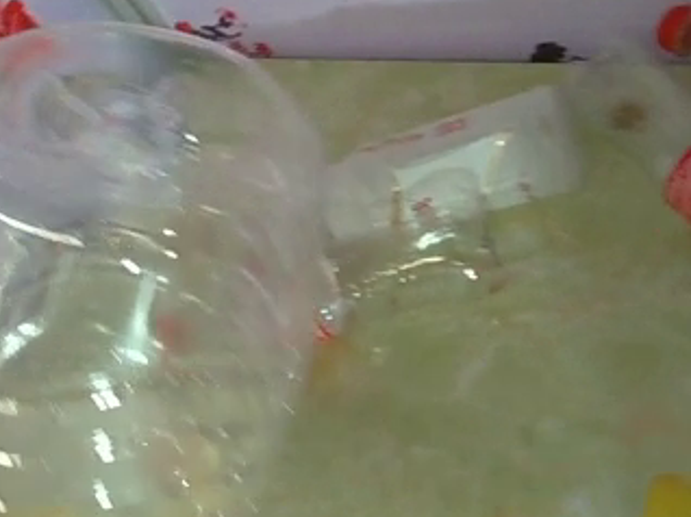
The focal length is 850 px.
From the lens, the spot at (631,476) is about 45.8cm away.
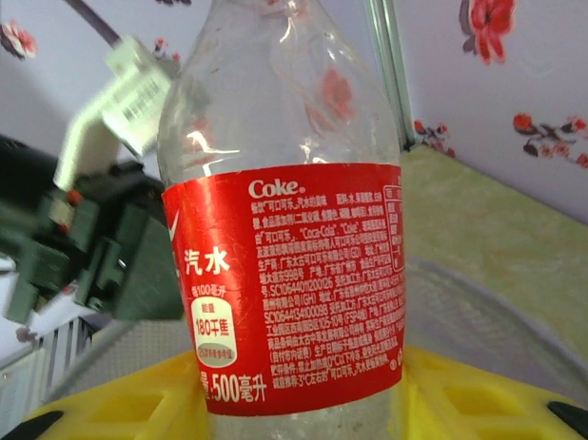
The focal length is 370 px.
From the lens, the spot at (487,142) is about 57.5cm away.
